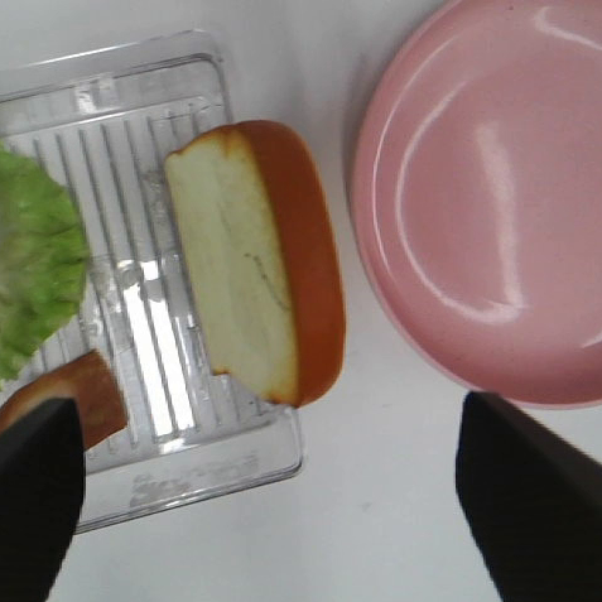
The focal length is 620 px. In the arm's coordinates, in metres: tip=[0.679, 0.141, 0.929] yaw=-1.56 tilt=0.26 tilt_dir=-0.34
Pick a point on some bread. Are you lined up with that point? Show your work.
Bread: pixel (254, 278)
Where the gripper would land: (235, 323)
Gap right in the picture ≈ 0.004 m
Gap up in the picture ≈ 0.021 m
Picture right, in the arm's axes = (cos(yaw), sin(yaw)) = (cos(-1.56), sin(-1.56)) = (0.011, -1.000)
Picture up, in the arm's axes = (-sin(yaw), cos(yaw)) = (1.000, 0.011)
Move = gap right × picture right + gap up × picture up = 0.004 × (0.011, -1.000) + 0.021 × (1.000, 0.011) = (0.021, -0.004) m
New position = tip + move = (0.679, 0.141) + (0.021, -0.004) = (0.700, 0.137) m
Distance to move = √(0.021² + (-0.004)²) = 0.021 m
Lined up (within 0.02 m)? 0.021 ≥ 0.02, so no
